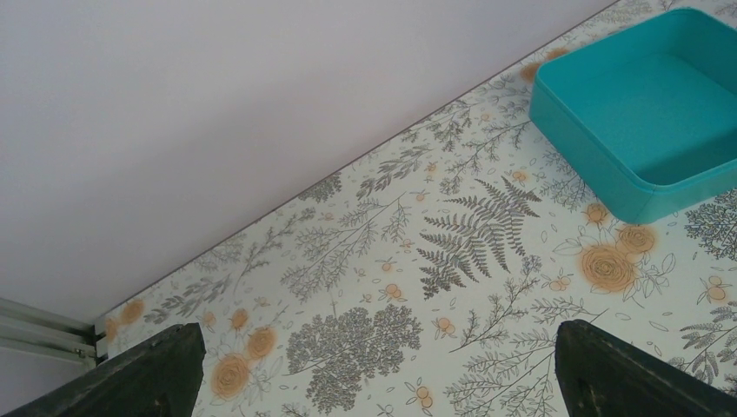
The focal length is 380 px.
Q: How far do I need to slide sideways to line up with the teal box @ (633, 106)?
A: right: 283 mm
Q: Along the approach direction, how far must the gripper still advance to reach the teal box?
A: 350 mm
